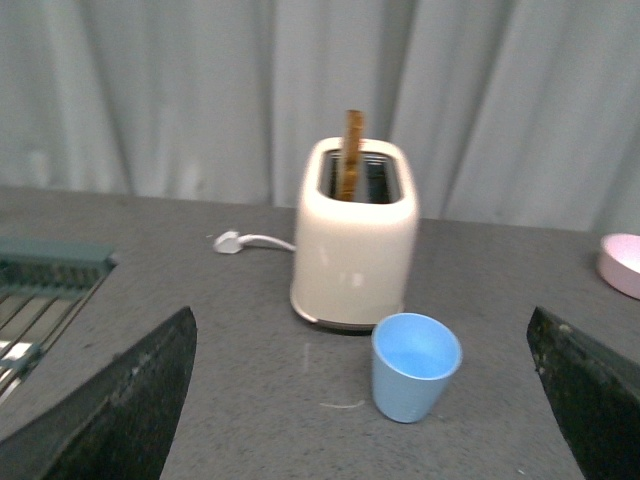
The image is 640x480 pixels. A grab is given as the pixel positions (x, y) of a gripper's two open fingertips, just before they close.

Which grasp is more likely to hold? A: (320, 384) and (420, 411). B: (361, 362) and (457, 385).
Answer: B

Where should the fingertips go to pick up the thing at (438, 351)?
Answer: [[367, 344], [458, 377]]

